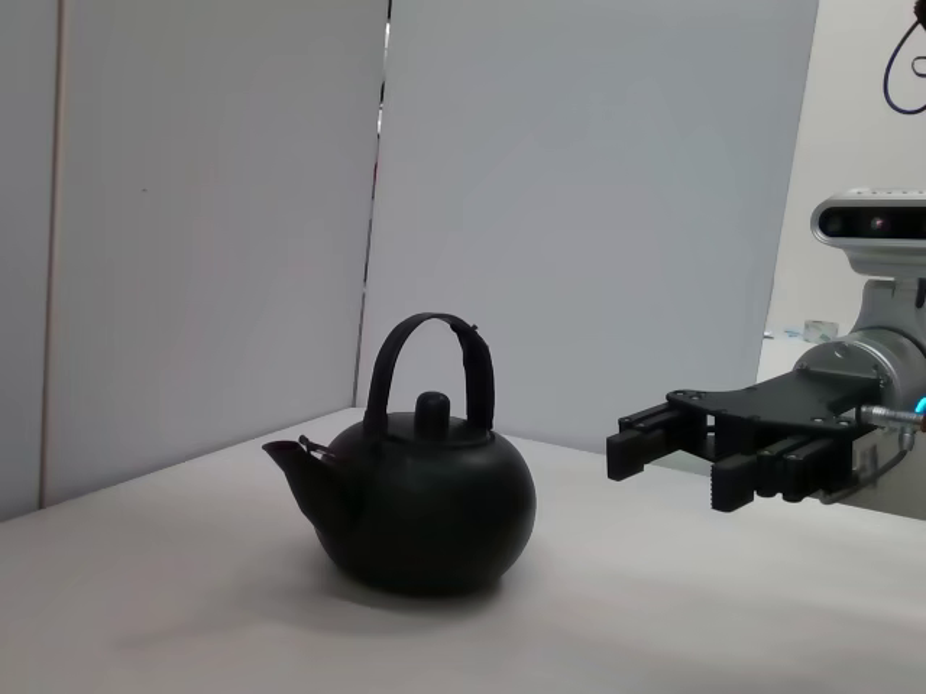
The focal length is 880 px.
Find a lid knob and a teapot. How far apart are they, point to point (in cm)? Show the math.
Lid knob: pixel (431, 408), depth ≈ 51.4 cm
Teapot: pixel (420, 499), depth ≈ 47.4 cm
Difference across the image ≈ 4.7 cm
Depth difference = 51.4 − 47.4 = 4.0 cm
Total distance = √(difference across the image² + depth difference²) = √(4.7² + 4.0²) = 6.2 cm
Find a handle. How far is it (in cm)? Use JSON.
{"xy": [478, 360], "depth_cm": 54.1}
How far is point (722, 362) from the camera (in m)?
0.808
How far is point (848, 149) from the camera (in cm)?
275.5
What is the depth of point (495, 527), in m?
0.491
